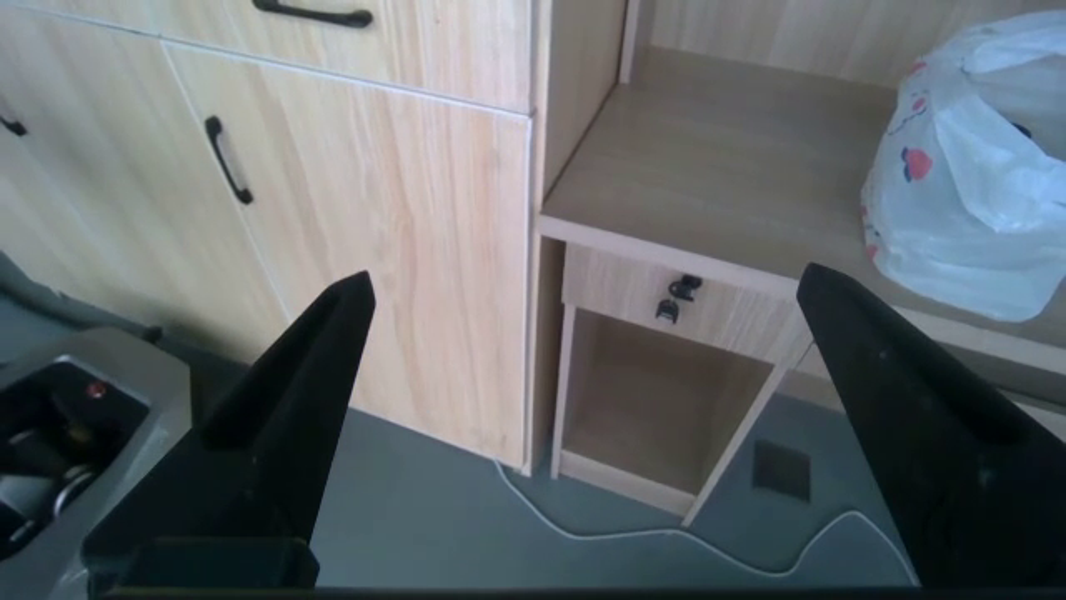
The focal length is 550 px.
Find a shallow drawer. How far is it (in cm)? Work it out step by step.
Pixel: (735, 319)
Edge pixels: (564, 271), (794, 335)
Apparent span = sqrt((794 - 564)^2 + (335 - 271)^2) = 239 px
Physical span: about 26.8 cm
Distance from the camera = focal length * physical span / apparent span = 550 * 26.8 / 239 = 61.7 cm
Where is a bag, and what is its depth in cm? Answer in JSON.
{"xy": [963, 190], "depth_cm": 44.5}
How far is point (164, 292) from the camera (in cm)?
103.1
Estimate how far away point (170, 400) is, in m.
0.910
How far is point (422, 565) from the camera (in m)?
0.986
